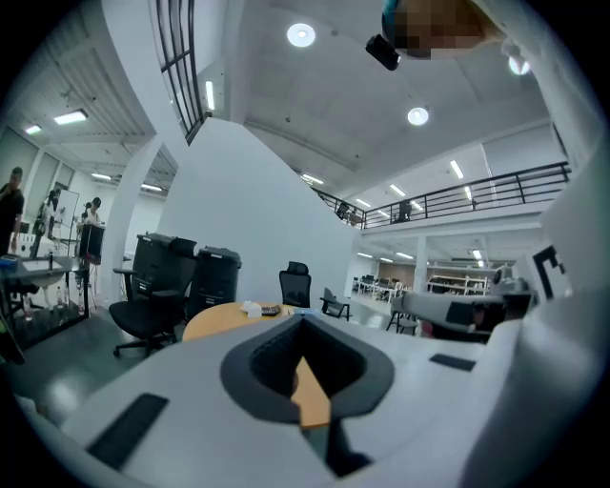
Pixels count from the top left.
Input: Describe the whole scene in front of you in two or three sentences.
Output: A dark gripper on a pale body fills the lower middle of the view, with a tan, rounded tabletop and black office chairs just beyond it. People stand near a table on the left, while more furniture sits under a railed upper level on the right. Round and strip lights shine from the high white ceiling, and part of a person with a blurred-out face shows at the top.
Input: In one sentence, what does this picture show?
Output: It's a fisheye view of a large, bright office-like space with chairs, tables, a few people on the left and an upper level with railings, seen past a dark gripper.
Input: Find how much deeper the surface at 422,148 is than the table located at 214,322 in this image.
Output: Approximately 2.23 metres.
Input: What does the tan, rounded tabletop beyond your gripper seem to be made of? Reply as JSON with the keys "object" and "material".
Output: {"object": "tan rounded tabletop", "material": "wood or wood-look board"}
